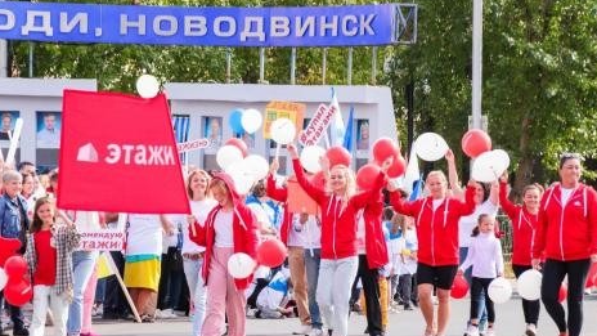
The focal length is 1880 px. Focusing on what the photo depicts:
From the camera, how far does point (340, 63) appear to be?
2022 inches

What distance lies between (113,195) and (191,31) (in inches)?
721

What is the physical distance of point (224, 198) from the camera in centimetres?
1573

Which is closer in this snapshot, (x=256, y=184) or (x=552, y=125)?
(x=256, y=184)

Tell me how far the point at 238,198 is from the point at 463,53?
87.7 ft

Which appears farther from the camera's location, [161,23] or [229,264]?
[161,23]

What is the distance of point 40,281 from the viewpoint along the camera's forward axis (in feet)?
52.6

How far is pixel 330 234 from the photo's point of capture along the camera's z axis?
17.4m

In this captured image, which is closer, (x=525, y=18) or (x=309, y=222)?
(x=309, y=222)

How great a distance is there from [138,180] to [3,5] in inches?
702

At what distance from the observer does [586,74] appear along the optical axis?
40.7m

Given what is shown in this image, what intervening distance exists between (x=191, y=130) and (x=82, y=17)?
3.19 m

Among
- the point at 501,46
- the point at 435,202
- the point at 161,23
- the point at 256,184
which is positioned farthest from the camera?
the point at 501,46

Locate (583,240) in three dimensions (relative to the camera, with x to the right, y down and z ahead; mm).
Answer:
(2528, 639, 16634)

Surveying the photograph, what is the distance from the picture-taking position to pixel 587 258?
16.7 m

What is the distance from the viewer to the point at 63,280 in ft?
52.7

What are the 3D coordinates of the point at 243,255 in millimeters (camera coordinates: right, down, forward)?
(-447, 716, 15343)

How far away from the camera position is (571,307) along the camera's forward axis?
16.7m

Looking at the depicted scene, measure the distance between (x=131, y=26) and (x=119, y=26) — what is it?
0.23m

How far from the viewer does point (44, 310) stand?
52.4 feet

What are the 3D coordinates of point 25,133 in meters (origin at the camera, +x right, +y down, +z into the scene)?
(-4.41, -0.56, 30.24)

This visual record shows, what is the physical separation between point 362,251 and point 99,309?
5.68 meters

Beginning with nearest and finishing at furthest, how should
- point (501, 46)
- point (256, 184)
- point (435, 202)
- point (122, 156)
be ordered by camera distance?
point (122, 156)
point (435, 202)
point (256, 184)
point (501, 46)
